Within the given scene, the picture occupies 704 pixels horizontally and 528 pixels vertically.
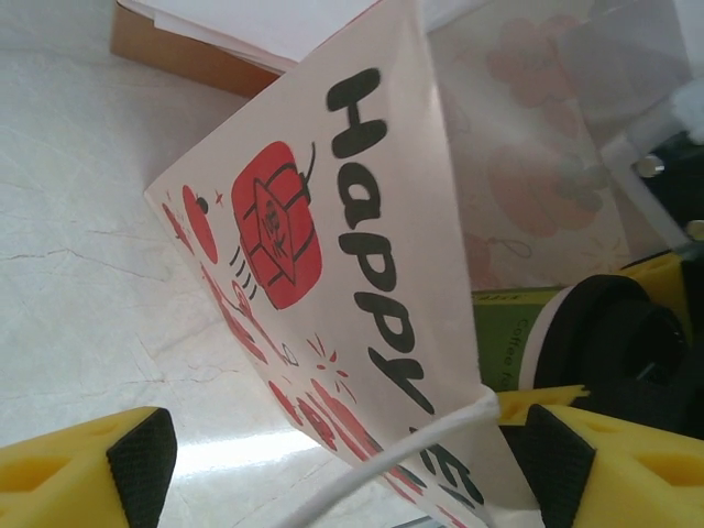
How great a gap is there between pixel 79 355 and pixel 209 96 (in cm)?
19.3

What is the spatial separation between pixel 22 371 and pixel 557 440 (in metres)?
0.28

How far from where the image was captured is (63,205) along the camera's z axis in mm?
260

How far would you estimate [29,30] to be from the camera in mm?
251

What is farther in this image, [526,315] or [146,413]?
[526,315]

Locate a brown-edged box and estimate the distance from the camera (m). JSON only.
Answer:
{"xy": [188, 56], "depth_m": 0.266}

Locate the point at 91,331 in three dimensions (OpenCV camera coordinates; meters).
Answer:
(-0.158, 0.041, 0.267)

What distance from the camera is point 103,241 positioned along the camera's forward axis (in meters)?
0.27

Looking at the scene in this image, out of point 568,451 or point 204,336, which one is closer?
point 568,451

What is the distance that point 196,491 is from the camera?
0.30m

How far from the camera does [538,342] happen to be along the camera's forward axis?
0.15 meters

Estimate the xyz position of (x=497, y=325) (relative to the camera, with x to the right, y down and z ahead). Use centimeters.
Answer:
(6.0, 2.4, 17.1)

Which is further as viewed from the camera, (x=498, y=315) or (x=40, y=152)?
(x=40, y=152)

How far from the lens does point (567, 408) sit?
85mm

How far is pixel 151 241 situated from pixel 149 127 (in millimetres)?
76

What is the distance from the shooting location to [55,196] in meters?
0.26

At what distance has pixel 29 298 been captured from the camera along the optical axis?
0.25 metres

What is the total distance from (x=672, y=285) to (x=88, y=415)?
319 millimetres
